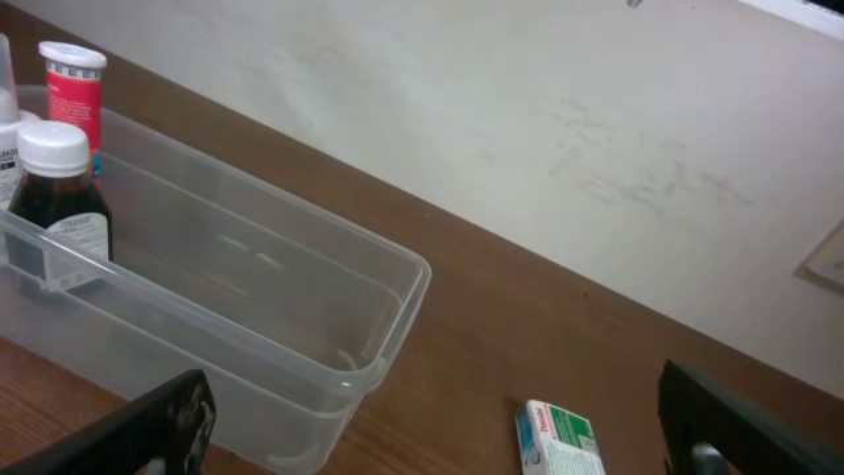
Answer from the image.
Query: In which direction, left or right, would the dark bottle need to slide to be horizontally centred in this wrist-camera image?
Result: right
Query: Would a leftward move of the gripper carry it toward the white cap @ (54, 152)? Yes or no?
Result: yes
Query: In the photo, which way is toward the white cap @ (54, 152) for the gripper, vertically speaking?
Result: up
